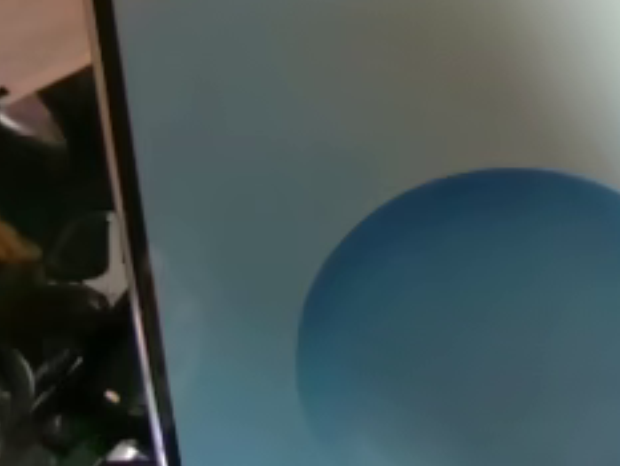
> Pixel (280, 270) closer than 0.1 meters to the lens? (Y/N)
Y
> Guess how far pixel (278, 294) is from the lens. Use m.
Looks like 0.080 meters.
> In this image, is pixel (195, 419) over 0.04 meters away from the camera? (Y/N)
Y
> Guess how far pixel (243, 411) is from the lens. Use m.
It's roughly 0.085 meters from the lens.
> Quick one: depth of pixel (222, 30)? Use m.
Its depth is about 0.073 meters.
